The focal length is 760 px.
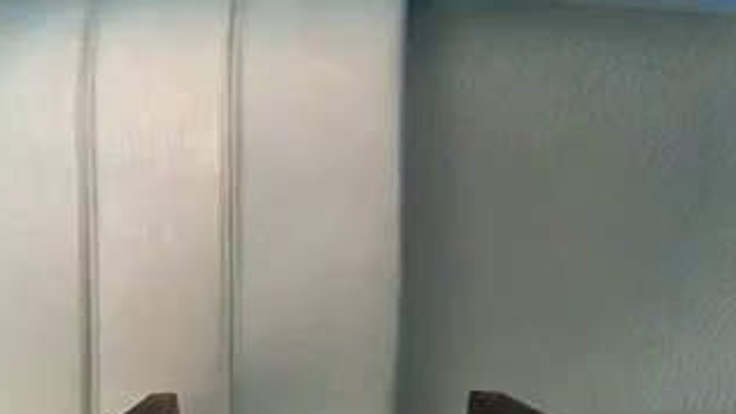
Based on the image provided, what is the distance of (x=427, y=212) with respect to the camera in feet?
0.453

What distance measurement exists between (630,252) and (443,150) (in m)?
0.040

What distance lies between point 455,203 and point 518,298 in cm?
2.1

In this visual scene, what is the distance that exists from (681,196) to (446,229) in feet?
0.145

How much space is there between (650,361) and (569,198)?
0.113ft

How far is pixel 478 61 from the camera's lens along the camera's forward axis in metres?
0.142

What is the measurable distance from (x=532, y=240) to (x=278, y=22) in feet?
0.207

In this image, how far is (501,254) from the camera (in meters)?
0.142

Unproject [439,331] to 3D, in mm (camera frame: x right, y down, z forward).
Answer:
(13, 23, 140)

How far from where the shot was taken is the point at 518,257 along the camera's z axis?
14.2cm

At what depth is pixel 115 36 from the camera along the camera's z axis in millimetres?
111

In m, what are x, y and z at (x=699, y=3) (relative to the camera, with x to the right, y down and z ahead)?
(0.058, -0.036, 0.149)

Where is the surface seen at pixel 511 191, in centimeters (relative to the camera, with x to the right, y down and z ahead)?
(2.5, -0.2, 14.3)

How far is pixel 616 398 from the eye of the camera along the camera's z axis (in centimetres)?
14.7

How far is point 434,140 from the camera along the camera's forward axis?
139mm

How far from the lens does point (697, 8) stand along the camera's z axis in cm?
14.9

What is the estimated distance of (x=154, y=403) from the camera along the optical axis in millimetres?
95

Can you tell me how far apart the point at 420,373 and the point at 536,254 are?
0.030 metres
